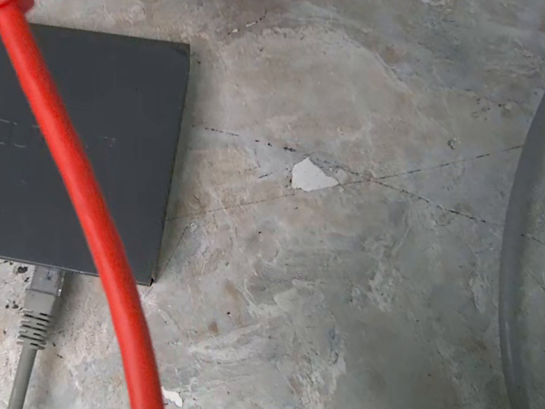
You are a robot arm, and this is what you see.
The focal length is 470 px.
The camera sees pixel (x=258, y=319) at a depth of 21.1 cm.
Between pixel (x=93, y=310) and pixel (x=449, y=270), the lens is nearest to pixel (x=93, y=310).
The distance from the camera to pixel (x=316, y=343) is 21.4 cm.
